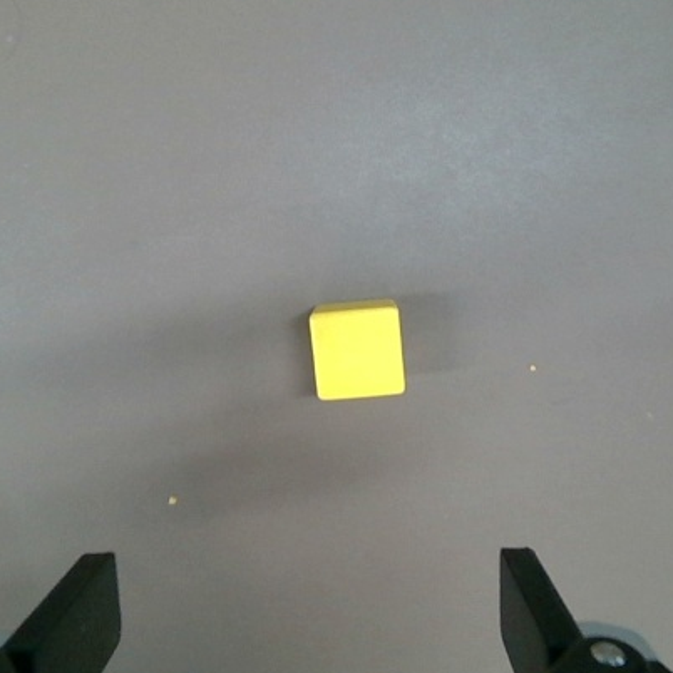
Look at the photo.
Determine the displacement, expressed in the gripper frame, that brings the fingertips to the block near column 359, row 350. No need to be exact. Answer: Looks like 2 centimetres right, 2 centimetres up and 20 centimetres forward.
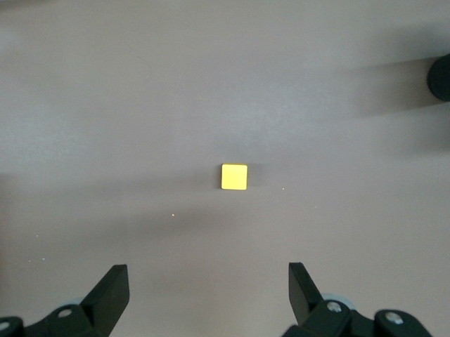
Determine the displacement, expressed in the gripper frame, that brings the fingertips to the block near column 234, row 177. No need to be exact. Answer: Looks like 3 centimetres right, 0 centimetres up and 38 centimetres forward.
